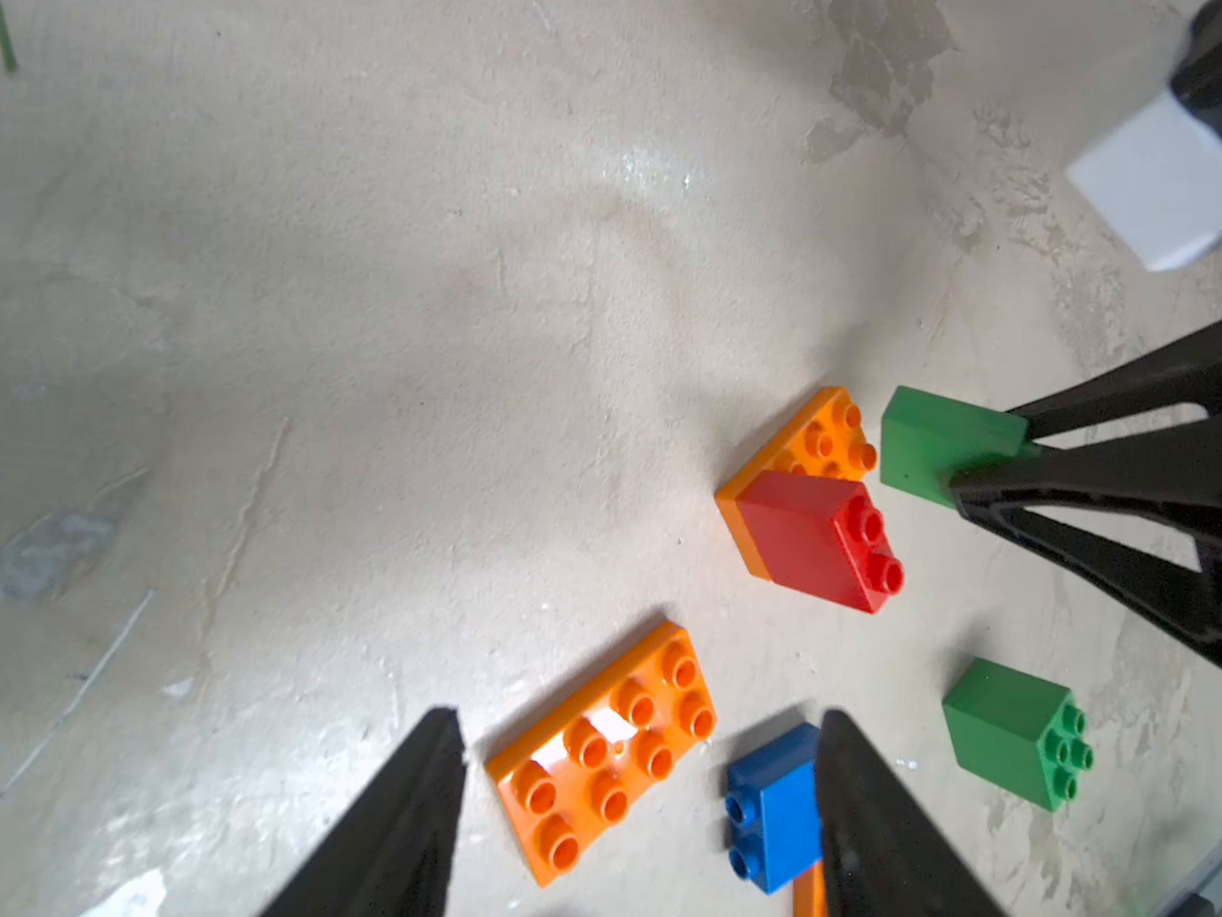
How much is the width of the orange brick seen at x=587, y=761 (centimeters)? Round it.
3

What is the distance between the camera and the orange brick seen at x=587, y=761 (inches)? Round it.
6

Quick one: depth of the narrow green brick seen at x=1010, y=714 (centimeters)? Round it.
25

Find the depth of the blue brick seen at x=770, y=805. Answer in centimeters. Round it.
19

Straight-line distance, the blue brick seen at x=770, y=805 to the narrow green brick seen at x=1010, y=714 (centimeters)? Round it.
12

